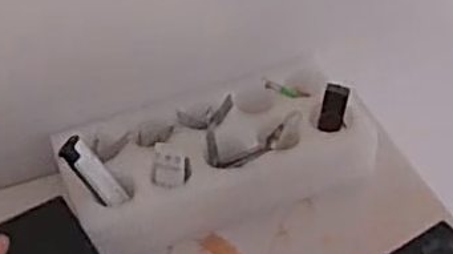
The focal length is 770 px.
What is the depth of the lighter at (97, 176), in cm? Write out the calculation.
Edges: (64, 141), (122, 205)
Real span ≈ 5.9 cm
Apparent span = sqrt((122 - 64)^2 + (205 - 141)^2) = 86 px
Distance from the camera = focal length * real span / apparent span = 770 * 5.9 / 86 = 52.8 cm
